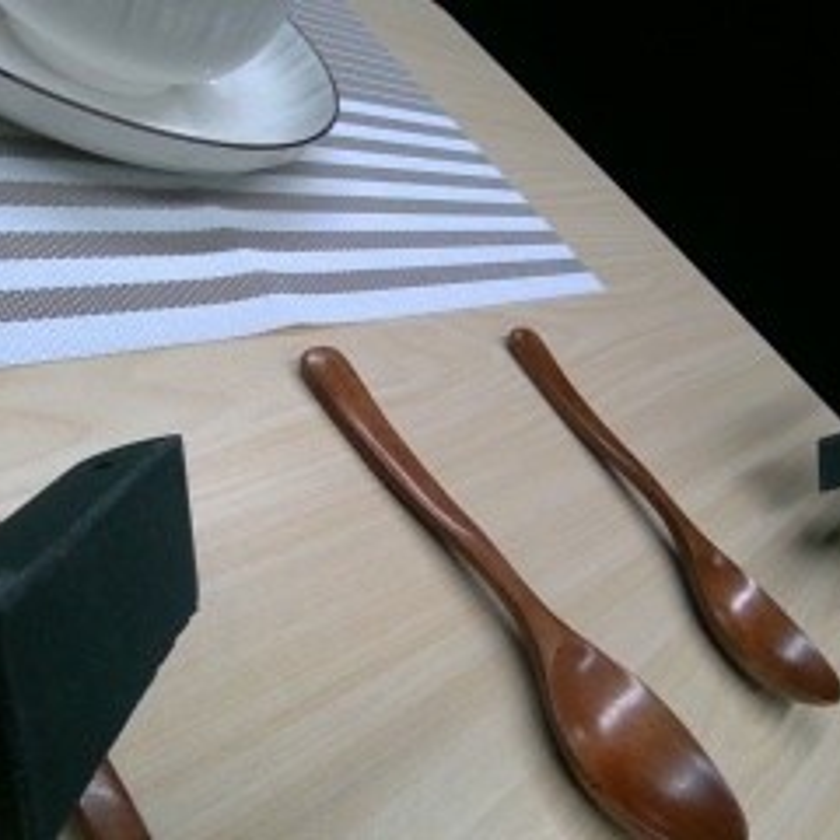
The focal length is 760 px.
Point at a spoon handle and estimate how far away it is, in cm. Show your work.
Location: (337, 386)
Endpoints: (307, 350), (547, 647)
Apparent span = √((547 − 307)² + (647 − 350)²) = 382 px
True span ≈ 11.6 cm
Distance from the camera = focal length × true span / apparent span = 760 × 11.6 / 382 = 23.1 cm
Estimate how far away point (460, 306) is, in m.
0.323
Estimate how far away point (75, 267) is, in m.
0.220
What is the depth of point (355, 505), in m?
0.220
